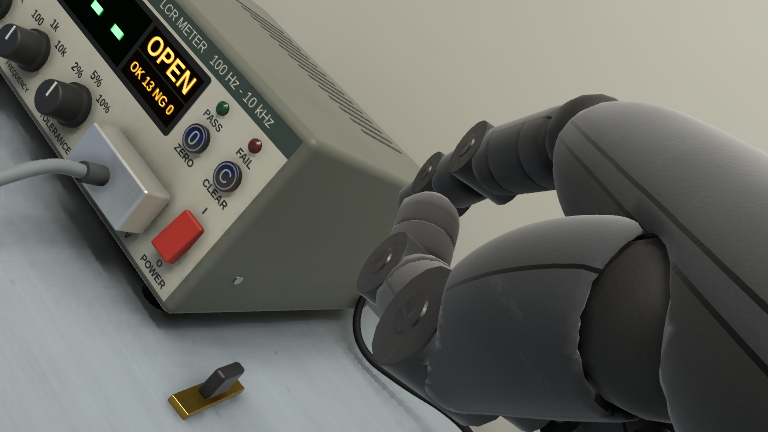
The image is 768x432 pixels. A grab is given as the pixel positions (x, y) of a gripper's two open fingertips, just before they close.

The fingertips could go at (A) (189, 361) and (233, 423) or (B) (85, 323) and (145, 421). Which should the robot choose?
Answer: A

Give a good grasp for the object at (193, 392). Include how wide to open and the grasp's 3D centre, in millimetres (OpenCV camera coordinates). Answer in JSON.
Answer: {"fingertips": [[193, 368], [232, 415]], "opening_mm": 30, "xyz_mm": [-82, 84, 308]}

